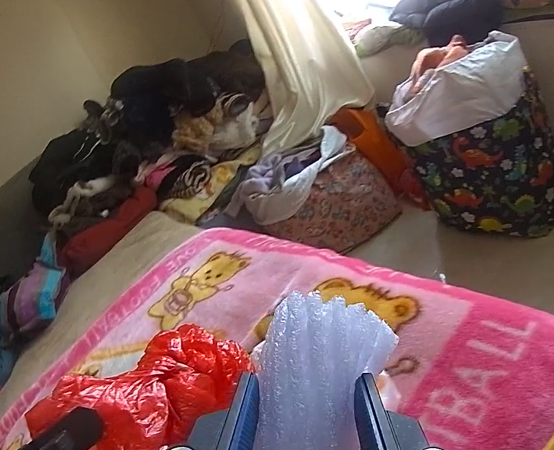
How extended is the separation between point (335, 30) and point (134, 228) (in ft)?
4.063

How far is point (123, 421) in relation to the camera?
15.8cm

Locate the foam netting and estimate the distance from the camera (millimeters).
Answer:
(302, 411), 116 millimeters

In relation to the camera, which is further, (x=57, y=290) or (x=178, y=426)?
(x=57, y=290)

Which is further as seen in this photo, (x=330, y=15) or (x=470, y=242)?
(x=330, y=15)

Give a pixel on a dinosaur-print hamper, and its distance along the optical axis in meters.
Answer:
[489, 174], 1.004 meters

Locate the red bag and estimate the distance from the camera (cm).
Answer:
[148,391], 17.7 cm

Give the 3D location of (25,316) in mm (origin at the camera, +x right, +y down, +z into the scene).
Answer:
(-884, 272, 1092)

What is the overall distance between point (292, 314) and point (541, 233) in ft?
4.067

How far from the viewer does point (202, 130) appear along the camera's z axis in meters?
1.734

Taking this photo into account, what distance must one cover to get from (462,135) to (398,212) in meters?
0.643

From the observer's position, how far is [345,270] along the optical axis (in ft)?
1.677

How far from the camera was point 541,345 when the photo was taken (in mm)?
272

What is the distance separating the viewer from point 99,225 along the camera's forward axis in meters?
1.569

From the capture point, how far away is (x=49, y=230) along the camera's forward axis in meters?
1.545

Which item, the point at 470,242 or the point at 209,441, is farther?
the point at 470,242

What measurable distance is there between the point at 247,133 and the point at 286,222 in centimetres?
54.6

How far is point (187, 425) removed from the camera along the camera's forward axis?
173mm

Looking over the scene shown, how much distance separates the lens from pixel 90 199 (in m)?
1.624

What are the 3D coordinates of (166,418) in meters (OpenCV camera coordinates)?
(-0.058, 0.095, 0.169)
